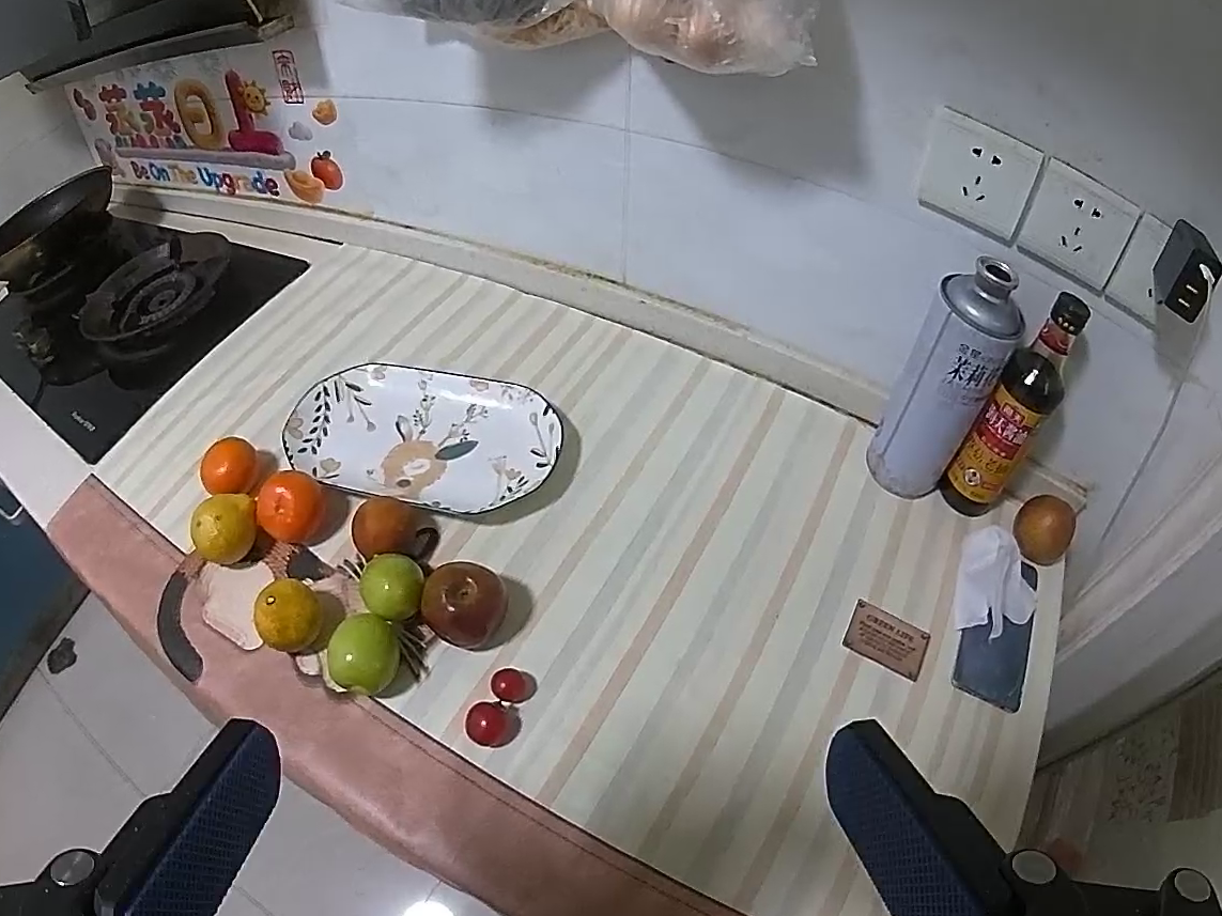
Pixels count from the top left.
Horizontal position check: is the dark red apple near (x=464, y=599) right or left of the soy sauce bottle near (x=1029, y=390) in the image? left
The oval floral plate near (x=452, y=444) stays put; if you carried the soy sauce bottle near (x=1029, y=390) there, would you move it right or left across the image? left
I need to know whether the dark red apple near (x=464, y=599) is narrow enough for fingers that open to 3 cm. Is it? Nope.
The dark red apple near (x=464, y=599) is the goal: which vertical direction on screen gets the oval floral plate near (x=452, y=444) there? down
